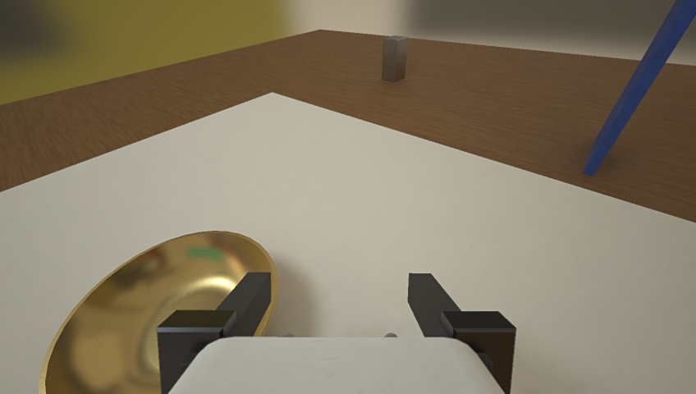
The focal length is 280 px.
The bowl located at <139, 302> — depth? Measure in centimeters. 22.6 centimeters
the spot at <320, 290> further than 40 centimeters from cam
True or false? false
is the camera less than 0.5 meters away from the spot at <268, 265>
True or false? true
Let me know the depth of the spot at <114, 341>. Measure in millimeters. 203 millimeters
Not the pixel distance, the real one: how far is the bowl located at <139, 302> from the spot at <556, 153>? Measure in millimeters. 2065 millimeters
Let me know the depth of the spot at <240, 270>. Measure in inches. 9.6 inches
